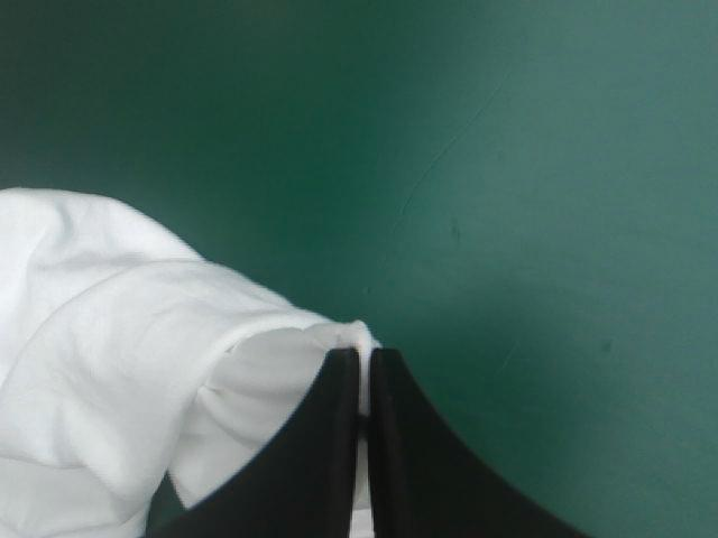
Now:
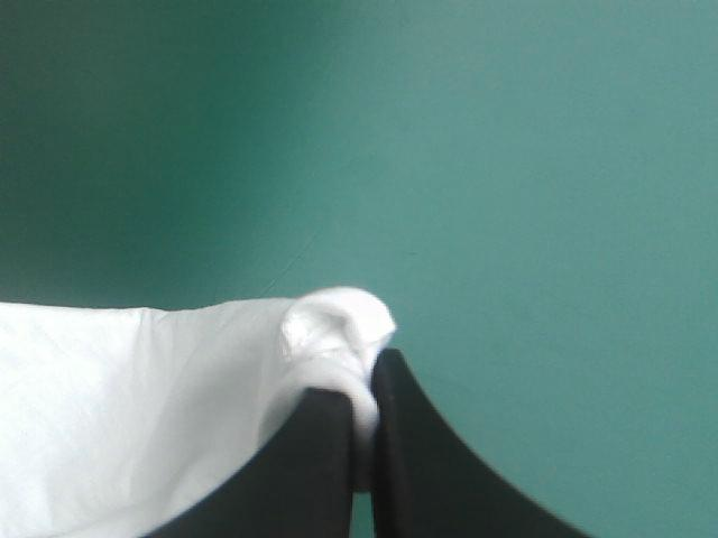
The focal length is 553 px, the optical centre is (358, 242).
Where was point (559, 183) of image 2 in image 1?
out of view
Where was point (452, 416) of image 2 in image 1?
[698, 275]
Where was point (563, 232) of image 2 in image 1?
out of view
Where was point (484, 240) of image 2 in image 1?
out of view
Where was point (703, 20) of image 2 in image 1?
out of view
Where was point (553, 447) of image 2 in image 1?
out of view
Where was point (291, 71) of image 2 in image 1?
out of view
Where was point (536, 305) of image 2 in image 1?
out of view
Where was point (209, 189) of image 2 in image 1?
[385, 29]
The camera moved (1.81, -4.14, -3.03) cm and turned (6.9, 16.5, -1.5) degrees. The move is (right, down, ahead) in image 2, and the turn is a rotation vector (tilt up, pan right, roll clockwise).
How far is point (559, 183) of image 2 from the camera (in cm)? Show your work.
Same point in image 1: out of view, so can't triangulate
Depth by eye ≈ 30.1 cm
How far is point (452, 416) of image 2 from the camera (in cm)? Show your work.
Same point in image 1: (698, 275)
Lens distortion: small
Without the rotation = (698, 275) rotated by (-6.9, -16.5, 1.5) degrees = (508, 341)
Disparity in y = 341 - 416 = -75 px
Pixels from centre = 341 - 242 = 99 px
Depth = (focal length × move down - pixels from centre × move ahead) / disparity = (553 × (-4.14) - 99 × (-3.03)) / (-75) = (-2289.42 - (-299.97)) / (-75) = -1989.45 / (-75) = 26.5 cm
